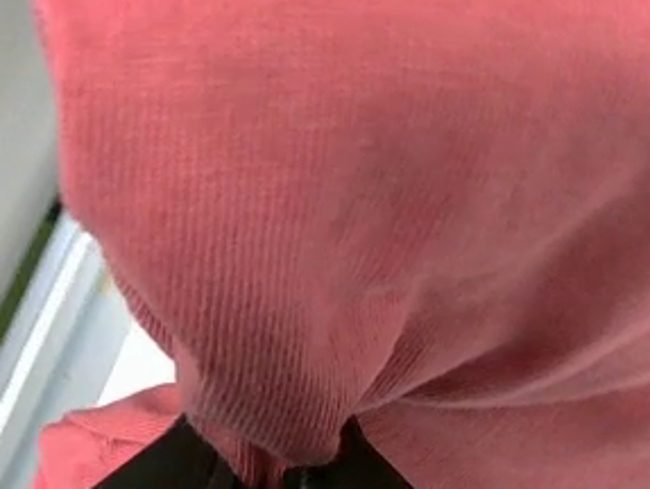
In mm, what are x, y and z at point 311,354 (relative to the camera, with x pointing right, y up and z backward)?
(-2, -12, -99)

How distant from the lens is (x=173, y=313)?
9.3cm

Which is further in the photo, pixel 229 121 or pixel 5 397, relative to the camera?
pixel 5 397

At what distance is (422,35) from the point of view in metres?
0.102

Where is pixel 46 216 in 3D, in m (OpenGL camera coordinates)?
(-0.121, 0.012, -0.383)

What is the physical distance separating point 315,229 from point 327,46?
0.78 inches

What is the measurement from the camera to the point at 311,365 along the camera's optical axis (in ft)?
0.324

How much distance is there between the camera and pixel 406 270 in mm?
108

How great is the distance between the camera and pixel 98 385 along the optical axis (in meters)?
0.338

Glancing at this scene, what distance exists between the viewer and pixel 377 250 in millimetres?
104

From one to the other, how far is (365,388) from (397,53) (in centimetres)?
4.0

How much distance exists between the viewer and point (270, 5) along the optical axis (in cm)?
9.6

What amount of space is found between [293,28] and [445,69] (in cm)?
1.9

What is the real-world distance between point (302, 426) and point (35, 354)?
0.927 feet

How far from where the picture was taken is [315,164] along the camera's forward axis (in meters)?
0.095

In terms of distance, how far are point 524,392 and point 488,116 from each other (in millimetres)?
47

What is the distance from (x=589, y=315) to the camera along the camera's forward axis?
12.8 centimetres

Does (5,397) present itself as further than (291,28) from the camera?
Yes

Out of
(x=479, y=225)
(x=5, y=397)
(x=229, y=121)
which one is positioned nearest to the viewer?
(x=229, y=121)

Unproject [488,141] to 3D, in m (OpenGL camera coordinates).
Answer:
(0.020, 0.012, -0.109)

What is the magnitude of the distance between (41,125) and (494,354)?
0.280 m

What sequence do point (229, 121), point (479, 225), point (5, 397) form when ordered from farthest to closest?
point (5, 397)
point (479, 225)
point (229, 121)
